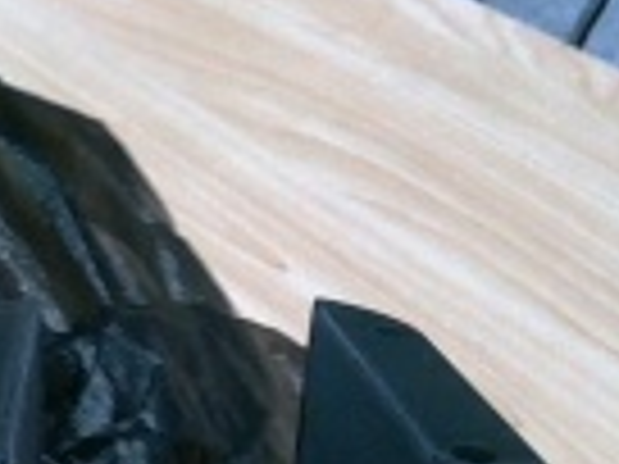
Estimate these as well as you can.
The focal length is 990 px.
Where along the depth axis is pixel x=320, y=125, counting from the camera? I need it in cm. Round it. 44 cm
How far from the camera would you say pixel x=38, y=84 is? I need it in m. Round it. 0.43 m
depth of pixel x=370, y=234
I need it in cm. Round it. 39 cm
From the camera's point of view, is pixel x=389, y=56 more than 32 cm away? Yes
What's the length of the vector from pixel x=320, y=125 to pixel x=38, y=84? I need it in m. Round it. 0.12 m
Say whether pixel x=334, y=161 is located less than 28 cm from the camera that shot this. No
